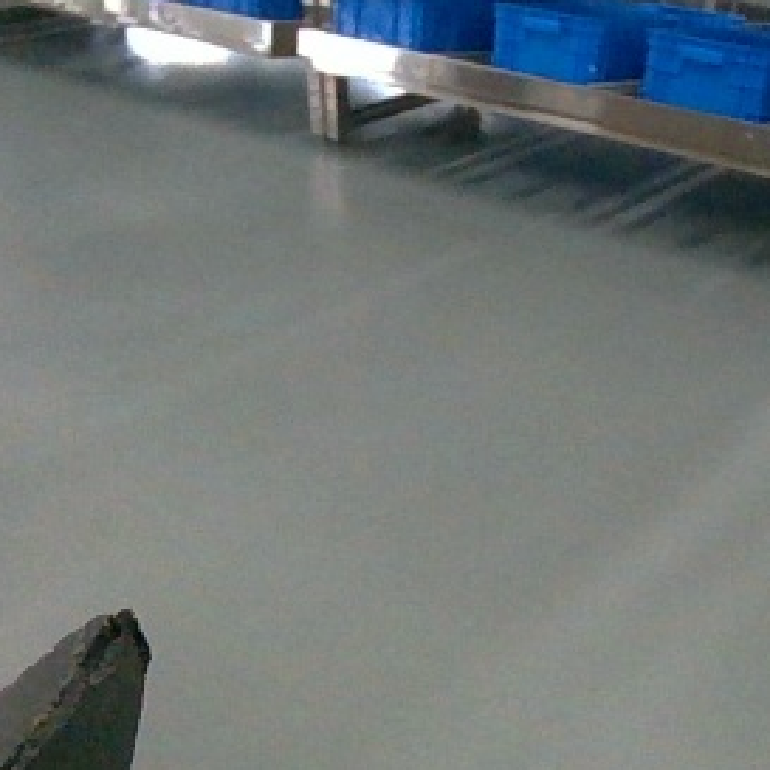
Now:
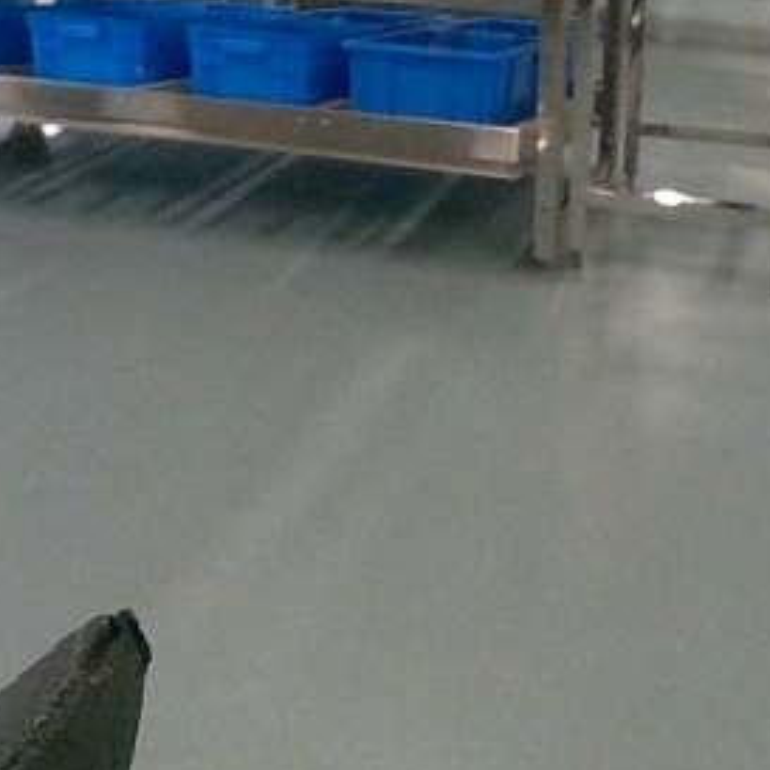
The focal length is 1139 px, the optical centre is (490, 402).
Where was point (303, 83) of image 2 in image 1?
[758, 98]
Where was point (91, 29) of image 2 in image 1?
[554, 24]
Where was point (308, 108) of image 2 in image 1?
[759, 125]
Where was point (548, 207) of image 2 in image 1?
out of view
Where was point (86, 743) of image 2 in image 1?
on the gripper
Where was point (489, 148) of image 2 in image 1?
out of view
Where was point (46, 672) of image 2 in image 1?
on the gripper
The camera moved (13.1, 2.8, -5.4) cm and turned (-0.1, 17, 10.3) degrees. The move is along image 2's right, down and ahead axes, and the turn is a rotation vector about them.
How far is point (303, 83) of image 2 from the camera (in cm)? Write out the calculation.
Same point in image 1: (758, 98)
Lens distortion: small
With the camera's turn undone = (758, 98) rotated by (0.1, -17, -10.3) degrees = (359, 89)
Shift in x = 359 - 303 = 56 px
Pixels from centre = 359 - 490 = -131 px
Depth = (focal length * move right - pixels from centre * move ahead) / shift = (1139 * 13.1 - (-131) * (-5.4)) / 56 = (14920.9 - 707.4) / 56 = 14213.5 / 56 = 253.8 cm
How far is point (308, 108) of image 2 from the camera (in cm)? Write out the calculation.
Same point in image 1: (759, 125)
Lens distortion: small
With the camera's turn undone = (759, 125) rotated by (0.1, -17, -10.3) degrees = (365, 115)
Shift in x = 365 - 308 = 57 px
Pixels from centre = 365 - 490 = -125 px
Depth = (focal length * move right - pixels from centre * move ahead) / shift = (1139 * 13.1 - (-125) * (-5.4)) / 57 = (14920.9 - 675) / 57 = 14245.9 / 57 = 249.9 cm
